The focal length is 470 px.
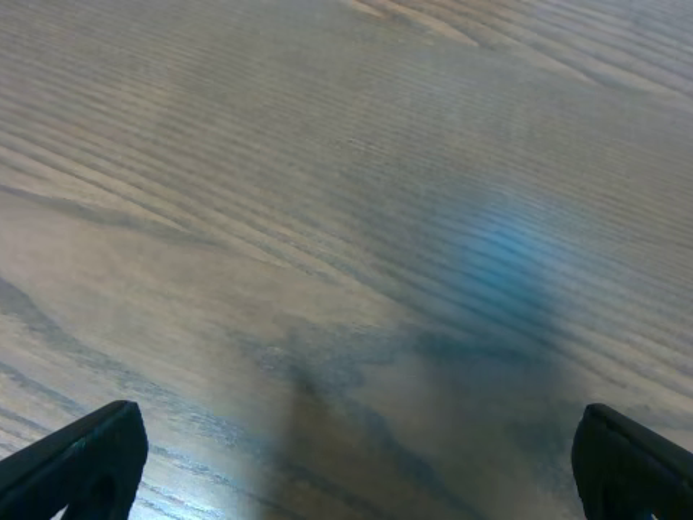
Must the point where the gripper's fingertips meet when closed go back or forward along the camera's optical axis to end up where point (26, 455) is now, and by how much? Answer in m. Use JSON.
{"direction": "back", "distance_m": 0.026}

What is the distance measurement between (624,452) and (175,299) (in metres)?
0.176

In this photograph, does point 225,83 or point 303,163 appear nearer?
point 303,163

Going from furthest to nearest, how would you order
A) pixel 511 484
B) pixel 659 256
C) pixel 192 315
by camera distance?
pixel 659 256, pixel 192 315, pixel 511 484

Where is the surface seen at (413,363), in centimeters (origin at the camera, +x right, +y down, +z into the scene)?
(2.8, 4.3, 19.7)

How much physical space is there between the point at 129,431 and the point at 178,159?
0.171m

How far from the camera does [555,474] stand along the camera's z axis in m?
0.180

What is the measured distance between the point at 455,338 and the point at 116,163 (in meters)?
0.183

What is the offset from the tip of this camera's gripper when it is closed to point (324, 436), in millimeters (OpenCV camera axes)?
(-10, 35, 87)

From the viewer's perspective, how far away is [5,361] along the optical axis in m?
0.189

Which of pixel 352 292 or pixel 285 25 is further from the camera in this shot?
pixel 285 25

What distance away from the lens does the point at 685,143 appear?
0.846ft

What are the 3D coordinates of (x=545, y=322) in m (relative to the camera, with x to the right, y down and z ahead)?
(0.089, 0.028, 0.207)

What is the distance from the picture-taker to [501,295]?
212mm

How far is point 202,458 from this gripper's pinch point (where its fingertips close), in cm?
10.7

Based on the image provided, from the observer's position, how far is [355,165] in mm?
240

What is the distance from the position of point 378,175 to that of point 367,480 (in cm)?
14.0

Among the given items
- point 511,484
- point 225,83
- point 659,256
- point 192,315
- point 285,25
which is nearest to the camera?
point 511,484

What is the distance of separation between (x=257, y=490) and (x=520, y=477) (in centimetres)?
10.1

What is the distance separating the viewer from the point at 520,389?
0.194 m

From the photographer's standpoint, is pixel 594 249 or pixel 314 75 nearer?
pixel 594 249

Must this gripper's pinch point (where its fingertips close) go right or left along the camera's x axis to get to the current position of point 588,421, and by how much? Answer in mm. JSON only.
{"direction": "right", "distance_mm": 46}

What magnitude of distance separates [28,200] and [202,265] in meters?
0.091

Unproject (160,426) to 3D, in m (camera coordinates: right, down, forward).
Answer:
(-0.072, 0.064, 0.182)

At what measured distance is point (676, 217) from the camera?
236 millimetres

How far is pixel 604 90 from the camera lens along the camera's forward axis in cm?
27.3

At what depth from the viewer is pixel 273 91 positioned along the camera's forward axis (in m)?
0.258
